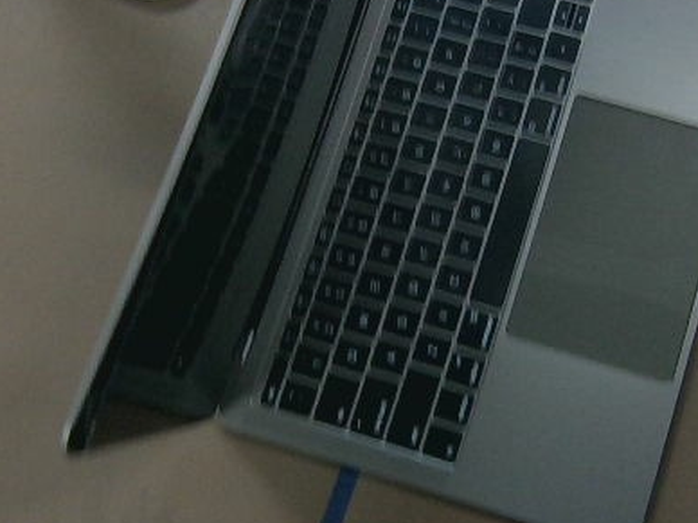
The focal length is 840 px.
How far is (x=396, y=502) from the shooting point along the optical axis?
0.41 m

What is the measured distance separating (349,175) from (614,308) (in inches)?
5.93

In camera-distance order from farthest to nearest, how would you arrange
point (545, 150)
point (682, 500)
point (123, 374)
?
point (545, 150) > point (682, 500) > point (123, 374)

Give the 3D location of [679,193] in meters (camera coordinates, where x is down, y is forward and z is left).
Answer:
(-0.035, 0.419, -0.169)

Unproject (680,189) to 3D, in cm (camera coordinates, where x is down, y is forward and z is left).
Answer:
(-3.7, 41.9, -17.0)

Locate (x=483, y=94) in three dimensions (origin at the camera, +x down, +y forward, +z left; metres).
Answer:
(-0.088, 0.435, -0.070)

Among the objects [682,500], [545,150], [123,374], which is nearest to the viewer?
[123,374]

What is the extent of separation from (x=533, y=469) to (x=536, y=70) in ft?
0.67

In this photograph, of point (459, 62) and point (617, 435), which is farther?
point (459, 62)

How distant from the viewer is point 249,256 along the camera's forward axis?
0.38 meters

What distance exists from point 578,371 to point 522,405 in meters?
0.03

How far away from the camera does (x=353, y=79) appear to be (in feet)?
1.45

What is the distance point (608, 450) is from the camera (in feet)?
1.31

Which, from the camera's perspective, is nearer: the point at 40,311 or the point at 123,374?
the point at 123,374

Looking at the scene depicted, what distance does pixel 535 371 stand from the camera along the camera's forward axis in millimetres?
411

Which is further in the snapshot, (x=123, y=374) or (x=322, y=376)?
(x=322, y=376)

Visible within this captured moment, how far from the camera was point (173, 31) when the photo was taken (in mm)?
463

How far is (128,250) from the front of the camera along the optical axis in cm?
44.3

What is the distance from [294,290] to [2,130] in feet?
0.60

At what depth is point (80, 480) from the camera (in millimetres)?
423

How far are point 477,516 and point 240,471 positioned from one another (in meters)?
0.12

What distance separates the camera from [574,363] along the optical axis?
1.345 ft

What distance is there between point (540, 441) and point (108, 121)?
280 millimetres
